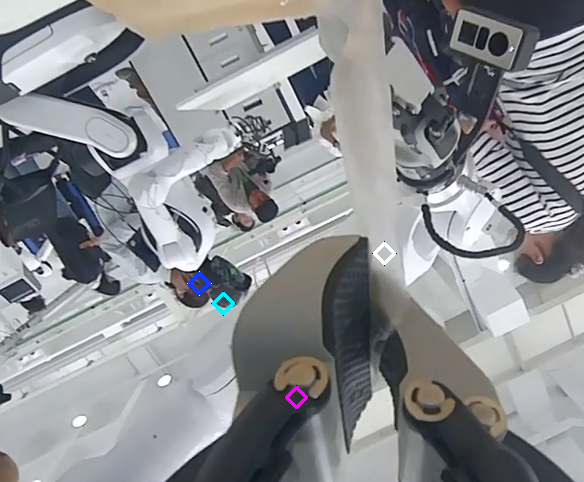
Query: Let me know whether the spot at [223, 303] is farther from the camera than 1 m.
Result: yes
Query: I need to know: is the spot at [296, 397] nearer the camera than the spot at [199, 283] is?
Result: yes
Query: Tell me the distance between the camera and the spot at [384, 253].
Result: In camera coordinates, the spot at [384, 253] has a depth of 0.124 m.
